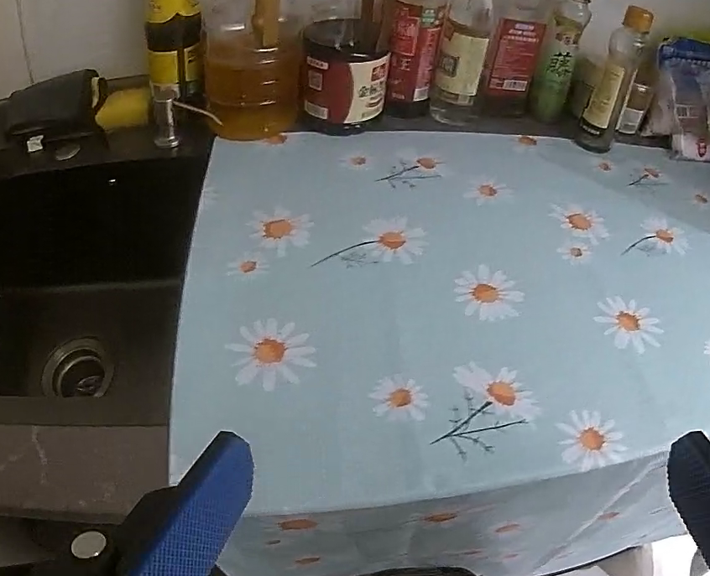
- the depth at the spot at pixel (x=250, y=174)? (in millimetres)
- 531 millimetres
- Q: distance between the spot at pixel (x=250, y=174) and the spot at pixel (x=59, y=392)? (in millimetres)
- 367 millimetres
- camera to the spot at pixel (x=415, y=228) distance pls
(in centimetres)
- 48.4 centimetres
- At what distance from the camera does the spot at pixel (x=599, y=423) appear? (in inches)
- 13.6 inches
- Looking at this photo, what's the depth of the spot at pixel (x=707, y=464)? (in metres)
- 0.081 metres
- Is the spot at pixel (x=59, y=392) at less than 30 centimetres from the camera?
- no
